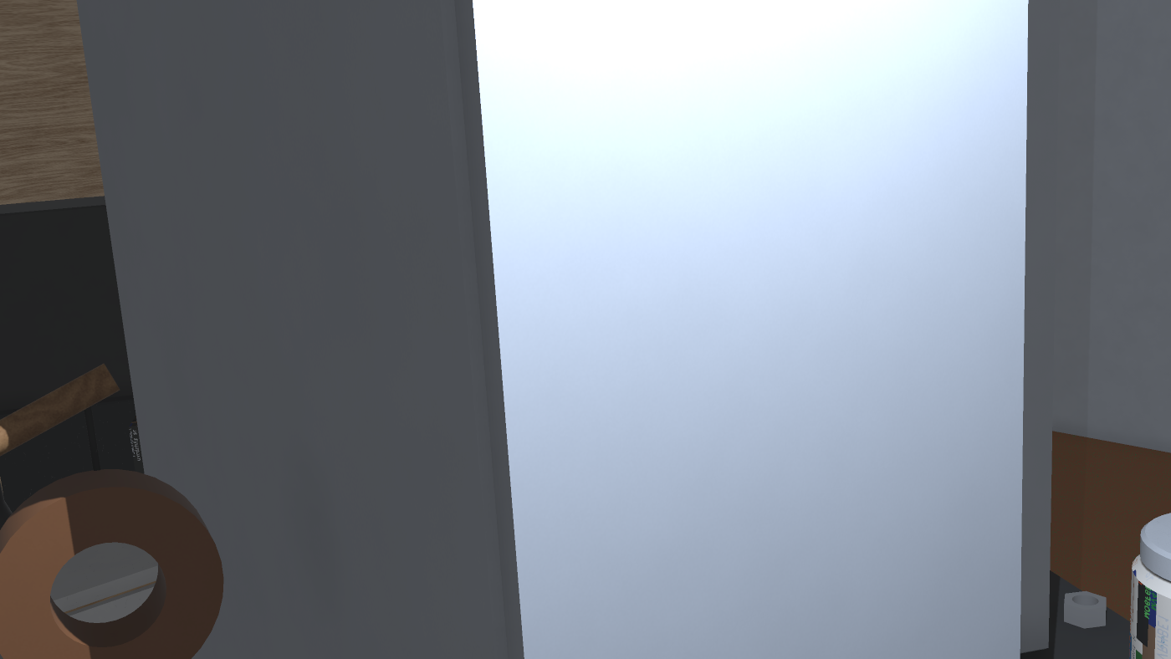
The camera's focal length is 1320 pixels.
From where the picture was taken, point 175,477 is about 56.4 centimeters away.
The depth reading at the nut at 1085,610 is 85.4 centimeters.
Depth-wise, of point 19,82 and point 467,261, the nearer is point 467,261.
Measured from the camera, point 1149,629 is 64.5 centimeters away.
